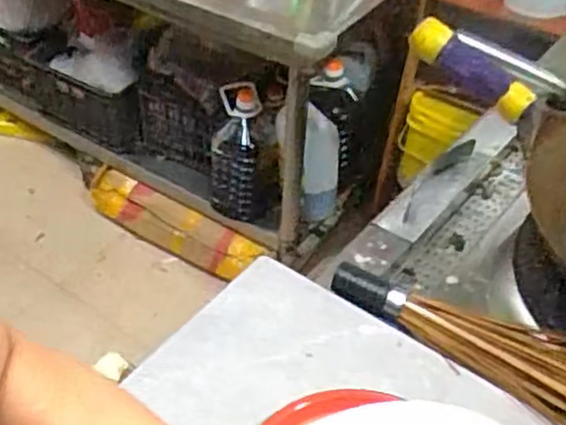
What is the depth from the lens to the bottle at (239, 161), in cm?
174.0
